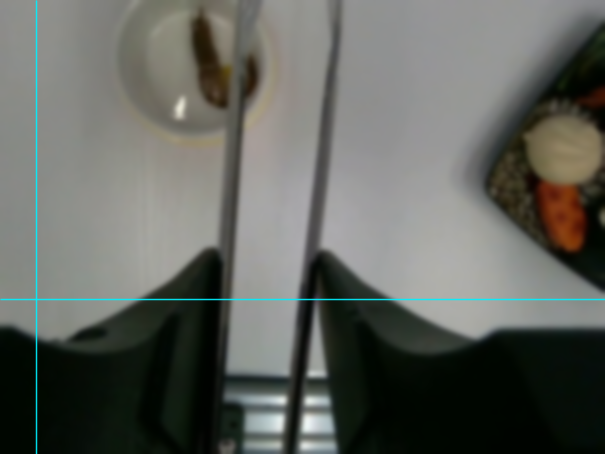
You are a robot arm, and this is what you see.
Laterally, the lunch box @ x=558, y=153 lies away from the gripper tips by 22.4 centimeters to the right.
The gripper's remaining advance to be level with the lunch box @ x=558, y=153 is 15.6 centimeters.
